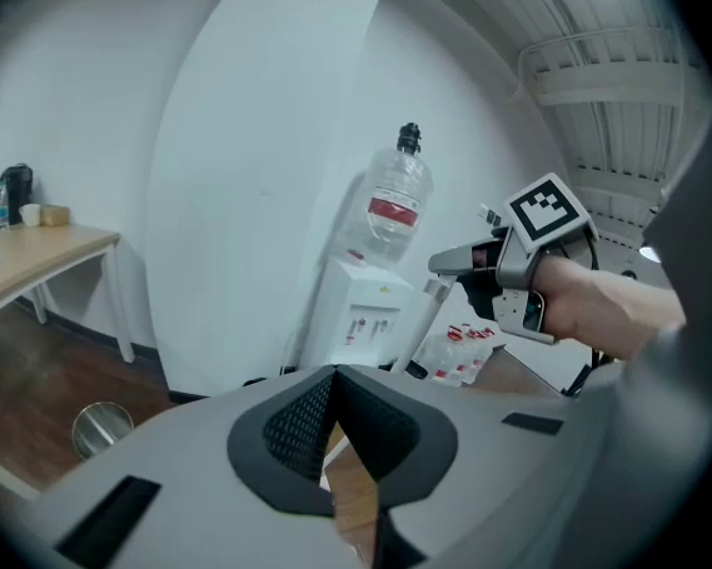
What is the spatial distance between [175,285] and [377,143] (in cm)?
100.1

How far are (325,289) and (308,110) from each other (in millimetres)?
688

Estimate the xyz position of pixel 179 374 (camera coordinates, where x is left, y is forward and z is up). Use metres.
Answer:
(0.749, 0.582, -0.416)

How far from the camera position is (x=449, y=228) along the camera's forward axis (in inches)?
43.25

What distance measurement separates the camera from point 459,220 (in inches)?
43.72

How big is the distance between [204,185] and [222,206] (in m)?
0.083

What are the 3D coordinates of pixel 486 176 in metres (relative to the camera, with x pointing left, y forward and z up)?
(-0.928, 1.070, 0.725)

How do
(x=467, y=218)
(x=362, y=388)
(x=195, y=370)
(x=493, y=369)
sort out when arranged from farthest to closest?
(x=493, y=369) → (x=467, y=218) → (x=195, y=370) → (x=362, y=388)

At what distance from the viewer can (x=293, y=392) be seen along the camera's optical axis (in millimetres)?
78

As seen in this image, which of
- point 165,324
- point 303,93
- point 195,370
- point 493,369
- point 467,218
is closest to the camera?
point 303,93

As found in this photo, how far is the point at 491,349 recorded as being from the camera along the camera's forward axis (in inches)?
62.33

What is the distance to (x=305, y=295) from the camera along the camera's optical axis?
91.7cm

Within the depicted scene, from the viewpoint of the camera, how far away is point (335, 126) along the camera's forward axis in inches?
18.17

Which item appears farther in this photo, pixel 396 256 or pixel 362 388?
pixel 396 256

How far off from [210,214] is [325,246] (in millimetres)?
507

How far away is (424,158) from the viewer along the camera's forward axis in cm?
84.9

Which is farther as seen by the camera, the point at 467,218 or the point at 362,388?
the point at 467,218

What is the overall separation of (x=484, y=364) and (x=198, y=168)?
2.863 meters

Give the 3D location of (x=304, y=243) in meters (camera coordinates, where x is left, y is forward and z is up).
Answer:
(0.165, 0.580, 0.133)

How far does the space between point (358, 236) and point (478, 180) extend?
102.6 cm

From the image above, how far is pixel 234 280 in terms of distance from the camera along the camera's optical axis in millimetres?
538

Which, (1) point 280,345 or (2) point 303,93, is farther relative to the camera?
(1) point 280,345

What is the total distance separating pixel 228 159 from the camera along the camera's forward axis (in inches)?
15.28
